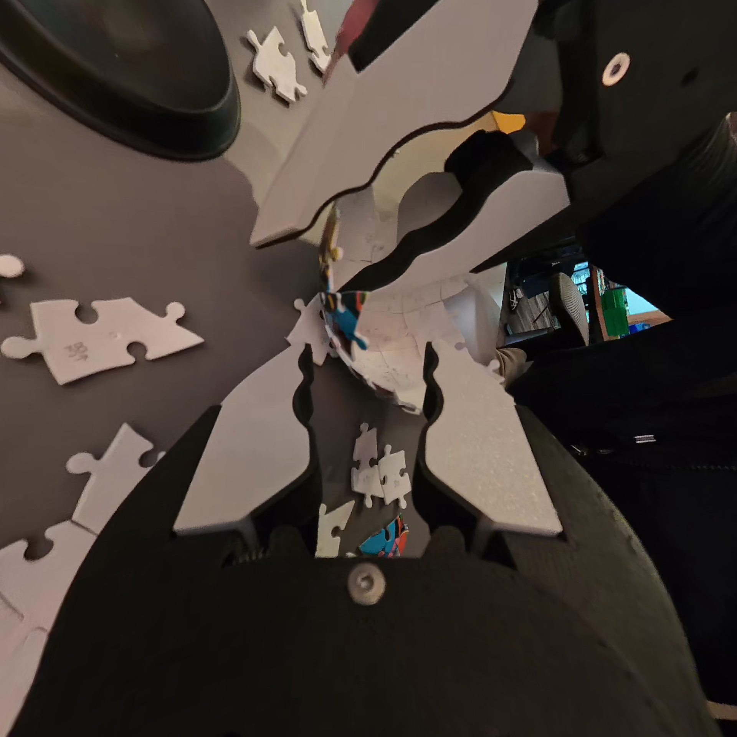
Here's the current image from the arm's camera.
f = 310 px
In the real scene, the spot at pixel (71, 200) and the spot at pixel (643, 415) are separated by 16.8in, point to point.
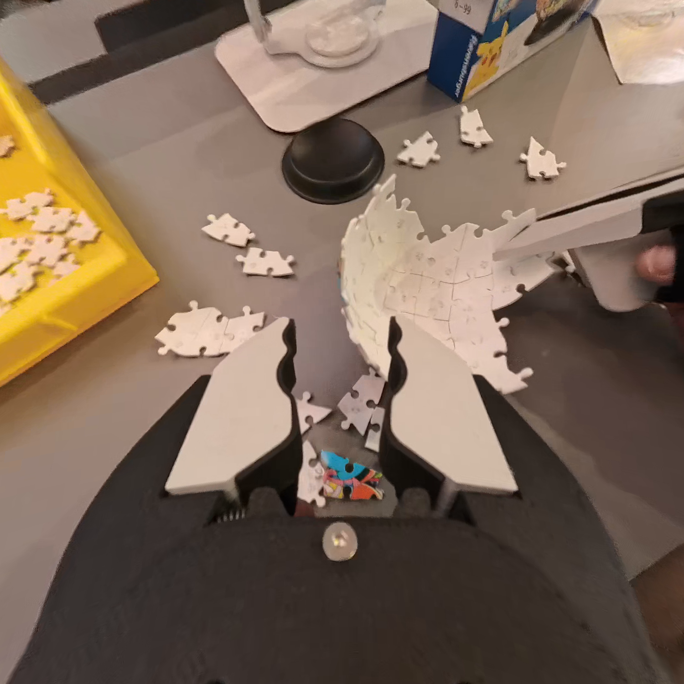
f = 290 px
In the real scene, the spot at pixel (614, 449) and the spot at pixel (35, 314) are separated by 14.2in, point to point.
